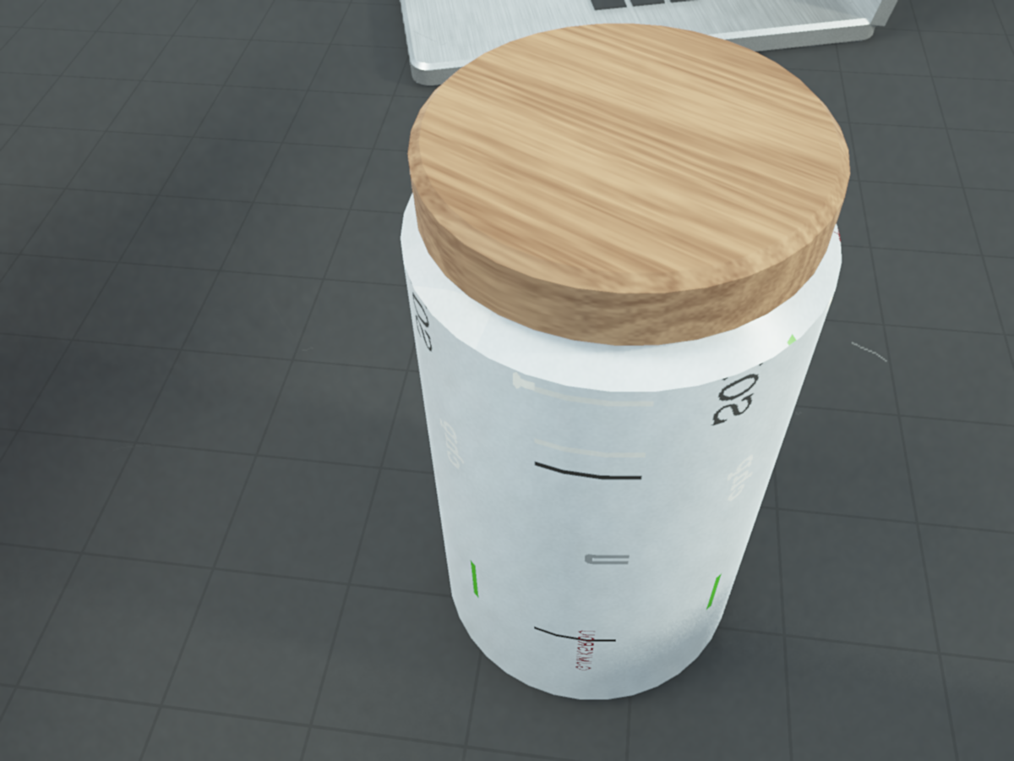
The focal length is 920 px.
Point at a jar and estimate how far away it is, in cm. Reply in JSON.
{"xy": [613, 333], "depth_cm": 13.6}
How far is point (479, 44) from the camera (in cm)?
43.0
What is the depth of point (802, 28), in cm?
43.5
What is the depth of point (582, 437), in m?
0.15
